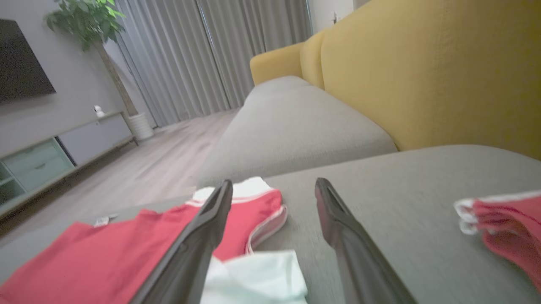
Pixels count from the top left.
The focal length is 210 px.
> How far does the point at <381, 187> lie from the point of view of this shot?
285mm
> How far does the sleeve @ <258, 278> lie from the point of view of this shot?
182mm
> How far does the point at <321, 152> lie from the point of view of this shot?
530mm
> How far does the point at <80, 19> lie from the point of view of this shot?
2252mm
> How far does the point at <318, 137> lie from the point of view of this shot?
563mm
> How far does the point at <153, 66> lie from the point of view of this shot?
3338mm
